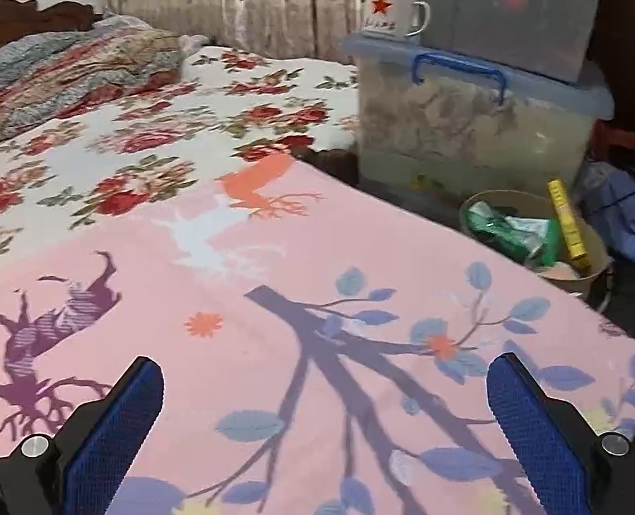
Input: How far apart are the surface at (4, 428) and the surface at (426, 33) in real space, point to point?
Output: Straight line: 78.1 centimetres.
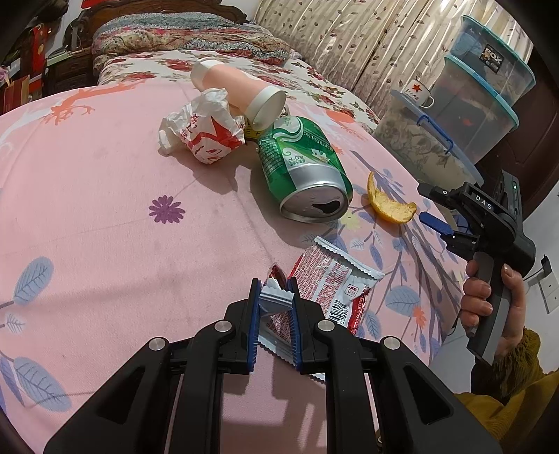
Input: How far apart are the surface at (161, 94) and the surface at (335, 410) in real space, point to point?
Output: Straight line: 39.4 centimetres.
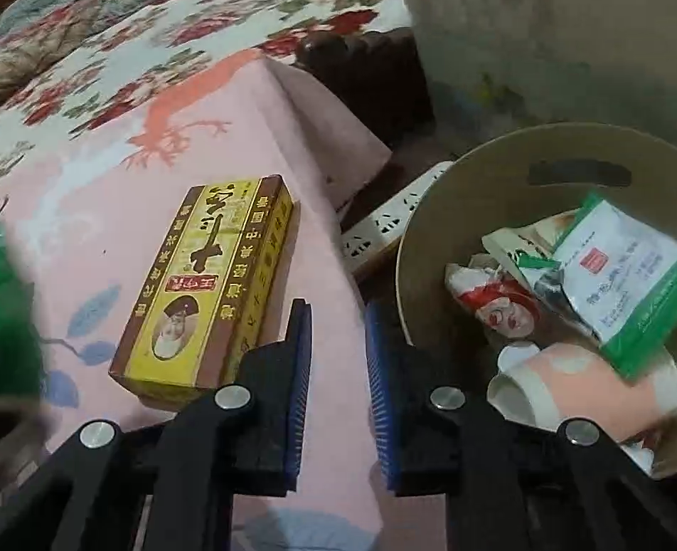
Input: How far apart are the surface at (454, 29) and the surface at (521, 317) in real space, point to point?
Output: Straight line: 29.3 centimetres.
